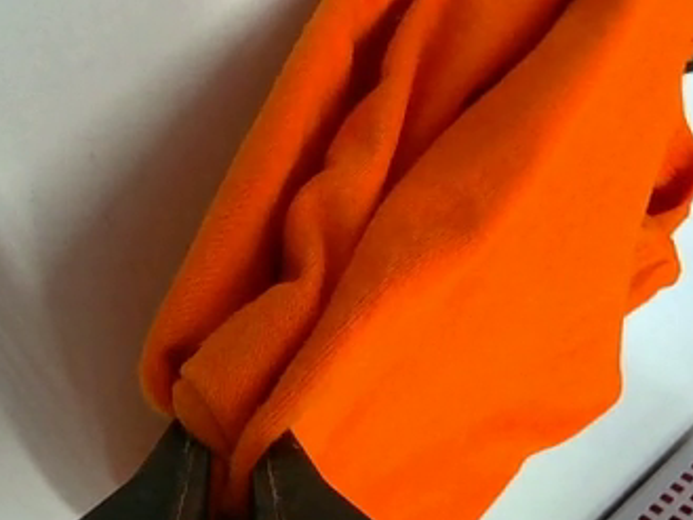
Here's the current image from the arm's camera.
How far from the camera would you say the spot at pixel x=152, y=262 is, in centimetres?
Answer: 18.3 centimetres
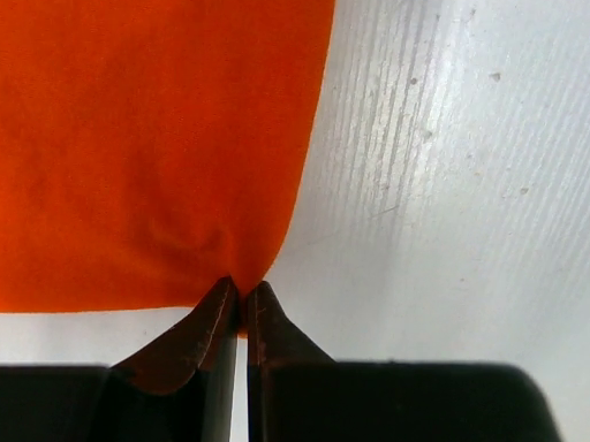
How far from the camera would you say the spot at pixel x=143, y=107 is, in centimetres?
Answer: 13.4 centimetres
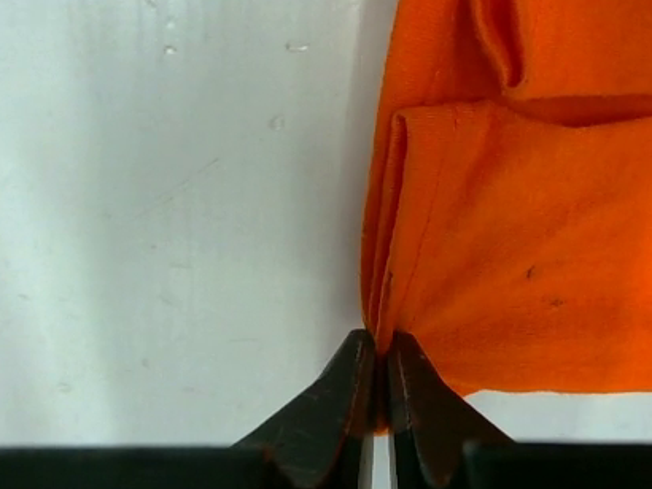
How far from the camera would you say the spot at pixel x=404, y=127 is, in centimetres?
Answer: 13.7 centimetres
